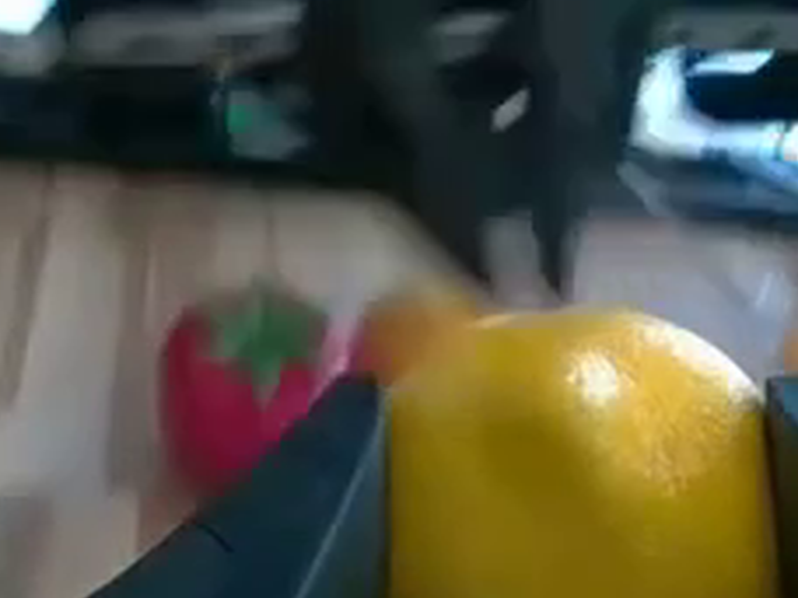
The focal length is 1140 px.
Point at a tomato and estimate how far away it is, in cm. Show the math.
Pixel: (253, 351)
Edge pixels: (165, 441), (304, 302)
Size in pixels = √((304 - 165)² + (441 - 302)²) = 197 px
Real size ≈ 6.2 cm
Depth = focal length · real size / size in pixels = 1140 · 6.2 / 197 = 35.9 cm
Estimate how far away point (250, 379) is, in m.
0.356
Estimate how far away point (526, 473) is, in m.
0.100
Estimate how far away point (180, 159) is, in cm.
56.9
